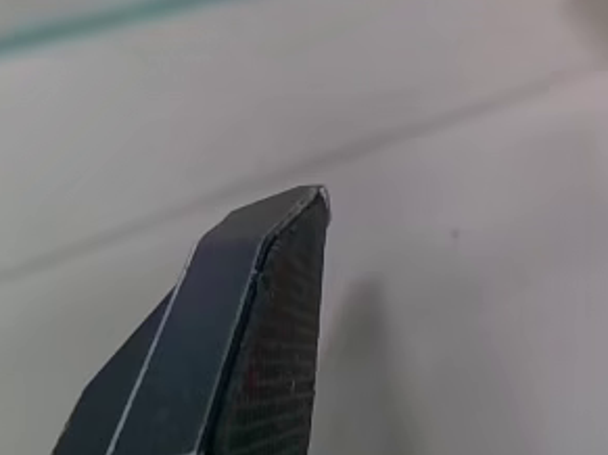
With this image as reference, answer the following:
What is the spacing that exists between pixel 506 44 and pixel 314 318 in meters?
0.085

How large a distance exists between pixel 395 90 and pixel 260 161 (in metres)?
0.030

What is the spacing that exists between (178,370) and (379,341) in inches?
2.27

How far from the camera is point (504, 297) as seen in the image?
0.126 meters

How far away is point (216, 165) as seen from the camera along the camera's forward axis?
13.9 cm

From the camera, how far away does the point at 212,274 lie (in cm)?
7.7

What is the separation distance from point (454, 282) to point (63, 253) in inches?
2.35

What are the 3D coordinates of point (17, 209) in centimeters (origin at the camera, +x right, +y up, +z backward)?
(-4.4, 0.3, -13.4)

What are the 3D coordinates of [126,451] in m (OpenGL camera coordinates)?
(-0.013, -0.016, -0.064)

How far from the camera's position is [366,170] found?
140 millimetres

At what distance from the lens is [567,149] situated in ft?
0.472

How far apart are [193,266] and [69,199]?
0.062 meters

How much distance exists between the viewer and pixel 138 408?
0.067 meters

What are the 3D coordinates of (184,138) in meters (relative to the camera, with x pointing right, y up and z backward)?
(-0.020, 0.015, -0.143)

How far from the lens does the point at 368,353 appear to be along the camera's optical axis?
12.1cm

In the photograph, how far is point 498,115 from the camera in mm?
148

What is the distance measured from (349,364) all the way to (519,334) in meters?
0.026

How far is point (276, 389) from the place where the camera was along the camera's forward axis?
0.075 meters
